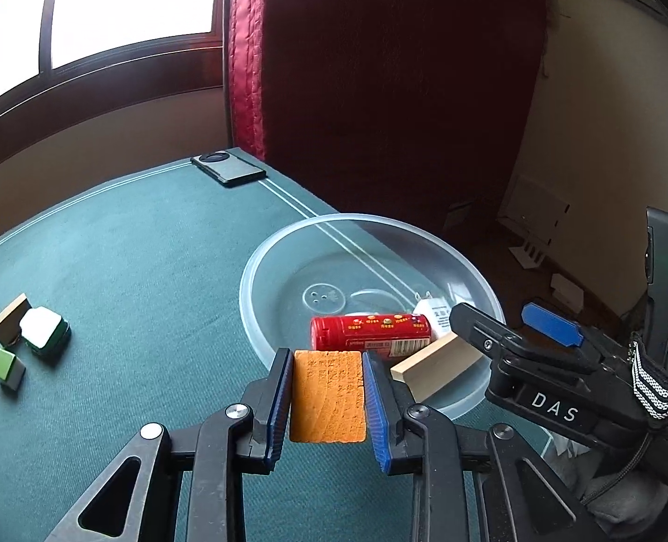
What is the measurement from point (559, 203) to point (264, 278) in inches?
74.97

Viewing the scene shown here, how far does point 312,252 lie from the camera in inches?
11.94

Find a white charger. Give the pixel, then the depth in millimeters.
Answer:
[435, 313], 233 millimeters

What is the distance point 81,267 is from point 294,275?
0.838 feet

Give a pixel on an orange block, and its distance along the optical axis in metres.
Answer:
[327,395], 0.102 metres

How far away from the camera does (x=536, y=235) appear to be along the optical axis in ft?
5.126

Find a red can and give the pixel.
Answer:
(369, 334)

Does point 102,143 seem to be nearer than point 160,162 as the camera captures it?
Yes

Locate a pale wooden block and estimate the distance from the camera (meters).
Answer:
(433, 369), 0.187 meters

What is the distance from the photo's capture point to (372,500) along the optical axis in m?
0.134

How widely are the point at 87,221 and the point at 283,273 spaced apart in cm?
32.2

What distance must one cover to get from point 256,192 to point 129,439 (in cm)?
35.2

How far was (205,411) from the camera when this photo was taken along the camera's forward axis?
163mm

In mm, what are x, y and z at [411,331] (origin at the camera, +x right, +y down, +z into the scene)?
(58, 45, 205)

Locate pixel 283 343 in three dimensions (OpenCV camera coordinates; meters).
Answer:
(-0.038, 0.056, 0.212)

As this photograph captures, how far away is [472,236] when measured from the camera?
148.8 cm

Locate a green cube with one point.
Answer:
(7, 367)

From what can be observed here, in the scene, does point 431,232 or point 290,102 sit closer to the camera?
point 290,102

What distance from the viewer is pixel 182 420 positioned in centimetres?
15.4

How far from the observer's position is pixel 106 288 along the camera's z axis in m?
0.223

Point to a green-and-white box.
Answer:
[45,329]

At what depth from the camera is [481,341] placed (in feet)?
0.428

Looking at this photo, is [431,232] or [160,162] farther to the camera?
[431,232]
